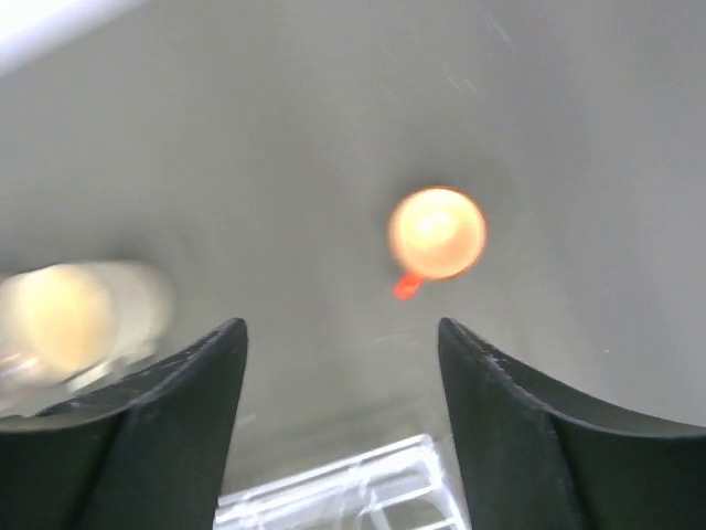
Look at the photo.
Find the depth of the spot at pixel (339, 239). Report lengths in m. Tell me briefly.
Answer:
The estimated depth of the spot at pixel (339, 239) from the camera is 0.365 m.
Find the depth of the spot at pixel (361, 495). Report lengths in m. Tell me briefly.
Answer:
The estimated depth of the spot at pixel (361, 495) from the camera is 0.378 m.
Find the depth of the spot at pixel (512, 427). Report lengths in m. Tell me briefly.
Answer:
The estimated depth of the spot at pixel (512, 427) from the camera is 0.084 m.
